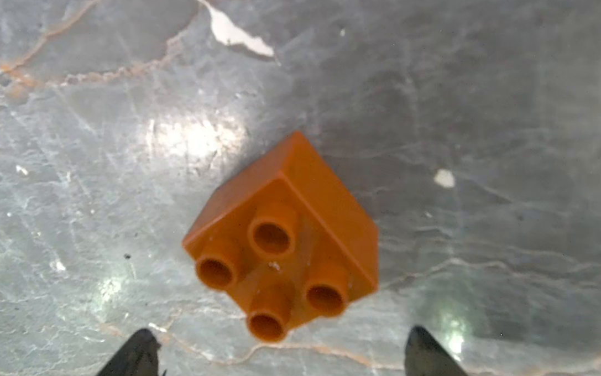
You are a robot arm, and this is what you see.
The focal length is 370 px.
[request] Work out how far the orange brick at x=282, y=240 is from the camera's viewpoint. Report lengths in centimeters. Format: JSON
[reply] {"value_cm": 7.6}
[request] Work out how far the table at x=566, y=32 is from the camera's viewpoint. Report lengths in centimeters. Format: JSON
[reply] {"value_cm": 6.7}
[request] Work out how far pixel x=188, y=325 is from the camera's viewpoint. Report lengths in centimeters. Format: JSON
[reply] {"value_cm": 13.1}
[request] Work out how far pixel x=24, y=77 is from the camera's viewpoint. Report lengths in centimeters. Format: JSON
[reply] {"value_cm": 9.2}
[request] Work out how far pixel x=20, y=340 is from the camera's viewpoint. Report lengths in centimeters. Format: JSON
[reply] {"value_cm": 15.8}
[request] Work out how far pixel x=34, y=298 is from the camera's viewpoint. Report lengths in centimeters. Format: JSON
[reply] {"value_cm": 14.1}
